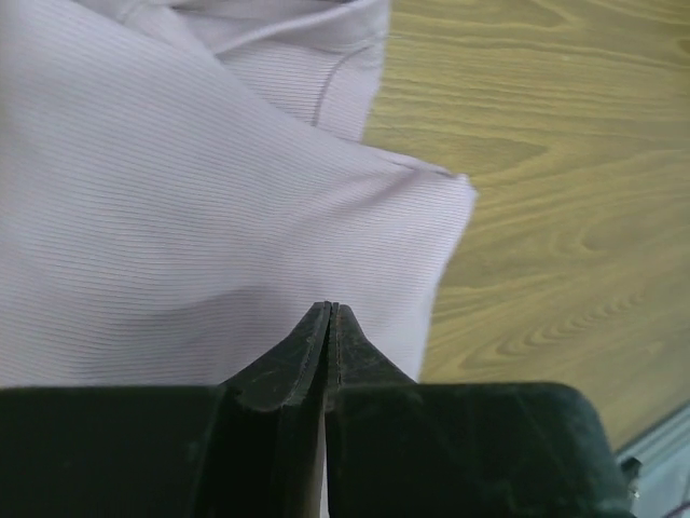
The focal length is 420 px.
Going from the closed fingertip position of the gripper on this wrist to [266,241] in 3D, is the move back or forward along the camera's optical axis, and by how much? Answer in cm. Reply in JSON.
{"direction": "forward", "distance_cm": 2.9}

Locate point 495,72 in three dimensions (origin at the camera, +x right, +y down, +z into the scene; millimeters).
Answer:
(79, -103, 225)

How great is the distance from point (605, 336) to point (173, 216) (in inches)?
14.87

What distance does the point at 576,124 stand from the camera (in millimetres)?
274

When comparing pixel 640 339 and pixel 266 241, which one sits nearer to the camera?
pixel 266 241

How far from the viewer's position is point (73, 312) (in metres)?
0.146

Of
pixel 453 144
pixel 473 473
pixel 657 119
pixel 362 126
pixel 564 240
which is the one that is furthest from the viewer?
pixel 657 119

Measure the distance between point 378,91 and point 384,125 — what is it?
0.050 feet

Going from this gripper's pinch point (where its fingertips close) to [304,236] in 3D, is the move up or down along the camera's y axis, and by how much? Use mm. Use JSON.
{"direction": "up", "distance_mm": 29}

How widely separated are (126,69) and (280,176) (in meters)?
0.064

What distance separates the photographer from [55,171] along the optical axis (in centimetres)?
13.4

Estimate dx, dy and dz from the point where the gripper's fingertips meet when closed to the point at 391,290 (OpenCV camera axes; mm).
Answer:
(28, -3, 66)

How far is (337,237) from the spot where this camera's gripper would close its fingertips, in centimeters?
5.4

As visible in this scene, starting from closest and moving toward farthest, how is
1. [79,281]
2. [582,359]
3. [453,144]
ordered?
[79,281] < [453,144] < [582,359]

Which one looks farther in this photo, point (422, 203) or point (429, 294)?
point (429, 294)

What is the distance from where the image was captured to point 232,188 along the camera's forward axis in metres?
0.165

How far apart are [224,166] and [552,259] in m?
0.240

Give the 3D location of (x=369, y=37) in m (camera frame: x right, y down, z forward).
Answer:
(0.009, -0.098, 0.181)

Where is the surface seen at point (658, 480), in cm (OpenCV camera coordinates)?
(42.4, 29.4, 57.1)

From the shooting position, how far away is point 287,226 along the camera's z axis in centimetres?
18.1

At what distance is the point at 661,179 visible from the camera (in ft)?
1.170

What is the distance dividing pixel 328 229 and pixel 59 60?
11.1 cm

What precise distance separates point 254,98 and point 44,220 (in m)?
0.083

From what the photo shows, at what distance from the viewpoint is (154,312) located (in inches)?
6.33

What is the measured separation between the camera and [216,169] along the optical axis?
0.160 m

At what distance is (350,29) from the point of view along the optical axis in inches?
6.86

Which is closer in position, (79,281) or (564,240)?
(79,281)
